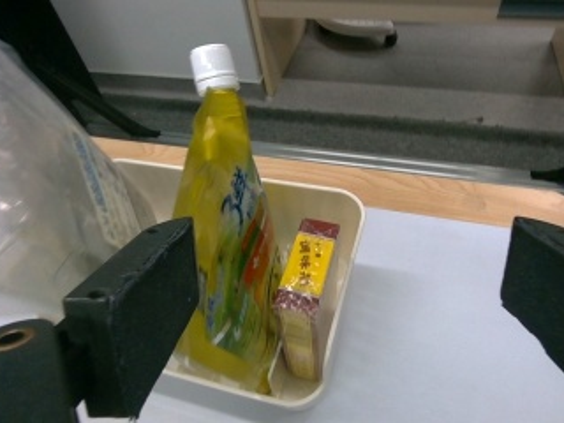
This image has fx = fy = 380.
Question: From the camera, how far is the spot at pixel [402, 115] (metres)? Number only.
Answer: 1.376

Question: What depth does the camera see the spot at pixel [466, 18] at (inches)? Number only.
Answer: 43.9

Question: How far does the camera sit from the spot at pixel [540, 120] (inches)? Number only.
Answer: 49.4

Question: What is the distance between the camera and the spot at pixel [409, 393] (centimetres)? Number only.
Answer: 26.8

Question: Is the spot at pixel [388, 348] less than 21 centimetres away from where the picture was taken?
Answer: no

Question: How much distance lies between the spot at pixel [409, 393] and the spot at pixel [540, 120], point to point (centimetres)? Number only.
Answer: 135.5

